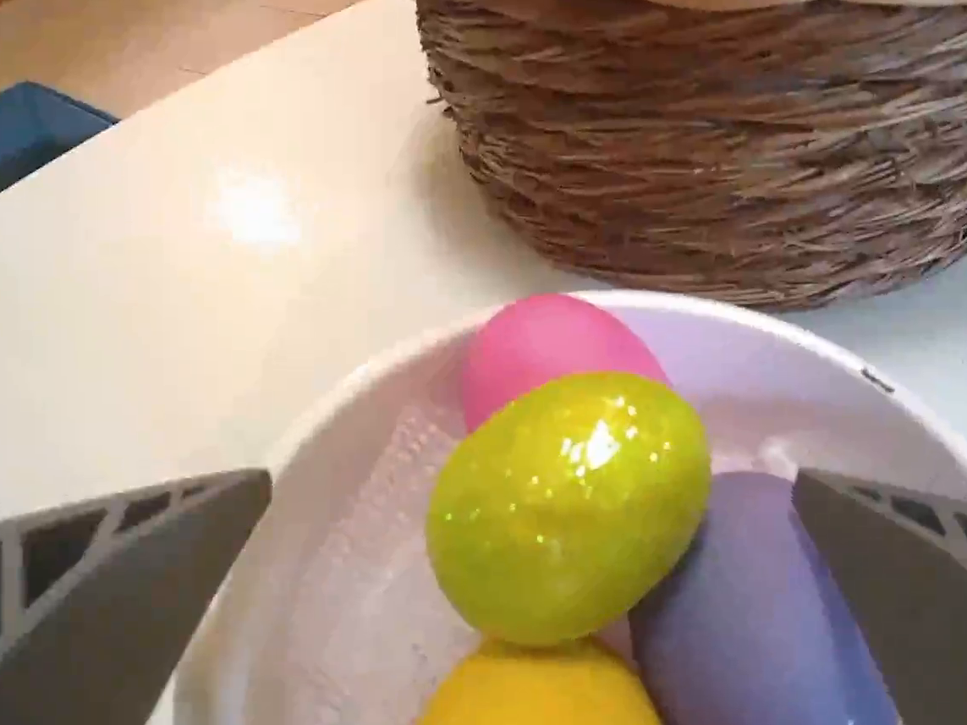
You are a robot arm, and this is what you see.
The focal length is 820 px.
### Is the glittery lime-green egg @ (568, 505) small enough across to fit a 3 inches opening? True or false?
True

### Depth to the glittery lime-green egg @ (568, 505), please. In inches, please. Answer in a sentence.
The distance between the lens and the glittery lime-green egg @ (568, 505) is 4.3 inches.

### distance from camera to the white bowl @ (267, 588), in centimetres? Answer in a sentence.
The distance from the camera to the white bowl @ (267, 588) is 14.3 centimetres.

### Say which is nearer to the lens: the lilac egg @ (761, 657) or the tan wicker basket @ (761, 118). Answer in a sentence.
The nearer to the camera, of the lilac egg @ (761, 657) and the tan wicker basket @ (761, 118), is the lilac egg.

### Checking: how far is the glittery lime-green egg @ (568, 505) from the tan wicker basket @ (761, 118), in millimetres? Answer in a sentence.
The estimated distance from the tan wicker basket @ (761, 118) to the glittery lime-green egg @ (568, 505) is 114 millimetres.

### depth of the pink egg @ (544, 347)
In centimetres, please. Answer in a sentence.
The distance from the camera to the pink egg @ (544, 347) is 14.9 centimetres.

